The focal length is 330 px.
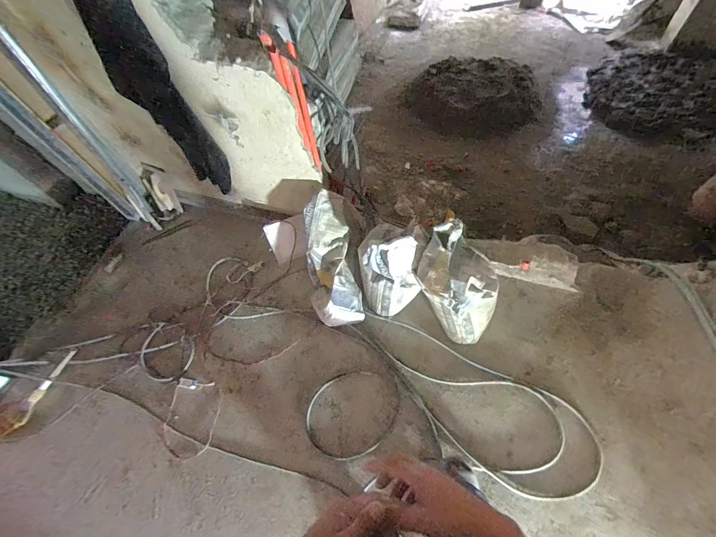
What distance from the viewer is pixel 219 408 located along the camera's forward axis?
1.364 meters

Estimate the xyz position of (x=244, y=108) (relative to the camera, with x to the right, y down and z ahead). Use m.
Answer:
(-0.420, -0.594, 1.231)

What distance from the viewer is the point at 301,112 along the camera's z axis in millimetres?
1207

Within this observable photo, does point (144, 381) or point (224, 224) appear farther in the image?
point (224, 224)

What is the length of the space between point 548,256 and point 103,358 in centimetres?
203.5

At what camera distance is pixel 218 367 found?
1468 mm

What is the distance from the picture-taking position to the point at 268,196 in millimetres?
1620

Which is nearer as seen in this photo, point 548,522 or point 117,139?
point 548,522

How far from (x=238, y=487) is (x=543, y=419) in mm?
1179

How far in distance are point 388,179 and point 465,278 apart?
1462 millimetres

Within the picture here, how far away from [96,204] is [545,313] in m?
2.356

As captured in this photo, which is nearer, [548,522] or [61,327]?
[548,522]

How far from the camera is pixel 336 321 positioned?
1.473m

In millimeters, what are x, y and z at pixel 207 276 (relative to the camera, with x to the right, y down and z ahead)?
(-751, 39, 1657)

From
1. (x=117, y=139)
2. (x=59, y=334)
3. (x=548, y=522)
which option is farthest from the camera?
(x=117, y=139)

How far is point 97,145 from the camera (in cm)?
156.6

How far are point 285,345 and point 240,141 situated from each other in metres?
0.898

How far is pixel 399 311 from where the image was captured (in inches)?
58.44

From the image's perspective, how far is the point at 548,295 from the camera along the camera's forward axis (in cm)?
146.5

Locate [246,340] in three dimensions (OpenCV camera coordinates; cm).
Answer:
(-51.4, 33.2, 152.2)

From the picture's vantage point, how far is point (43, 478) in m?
1.292

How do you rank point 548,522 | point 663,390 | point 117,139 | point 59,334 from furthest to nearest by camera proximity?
point 117,139
point 59,334
point 663,390
point 548,522

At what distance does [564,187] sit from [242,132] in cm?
219.6
